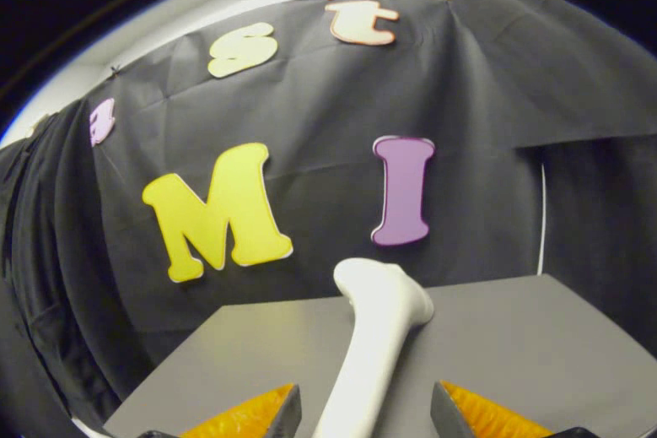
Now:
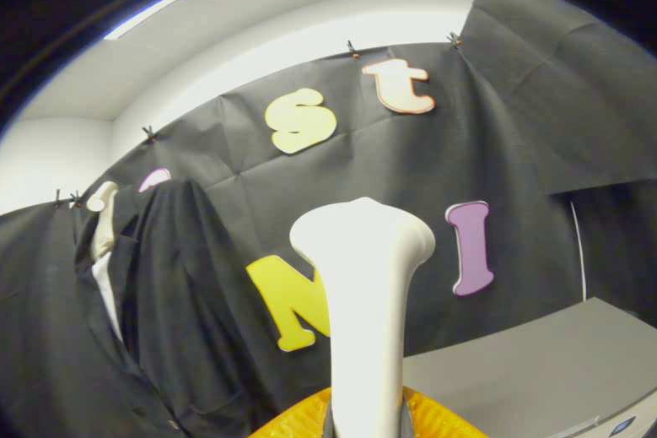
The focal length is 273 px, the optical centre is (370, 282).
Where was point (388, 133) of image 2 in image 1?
[328, 60]
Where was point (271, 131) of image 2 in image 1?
[211, 58]
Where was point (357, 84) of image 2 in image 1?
[315, 19]
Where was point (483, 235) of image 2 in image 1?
[422, 179]
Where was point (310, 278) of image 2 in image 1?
[204, 199]
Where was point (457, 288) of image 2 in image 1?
[376, 234]
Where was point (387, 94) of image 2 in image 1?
[341, 26]
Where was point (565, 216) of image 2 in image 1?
[531, 179]
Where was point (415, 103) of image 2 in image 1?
[370, 36]
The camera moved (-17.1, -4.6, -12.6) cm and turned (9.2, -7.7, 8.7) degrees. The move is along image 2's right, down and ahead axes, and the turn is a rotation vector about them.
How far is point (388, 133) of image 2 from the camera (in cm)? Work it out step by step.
Same point in image 1: (328, 60)
Lens distortion: too large to triangulate
Estimated depth ≈ 64.3 cm
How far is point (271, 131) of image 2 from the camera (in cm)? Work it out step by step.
Same point in image 1: (211, 58)
Lens distortion: too large to triangulate
Estimated depth ≈ 66.0 cm
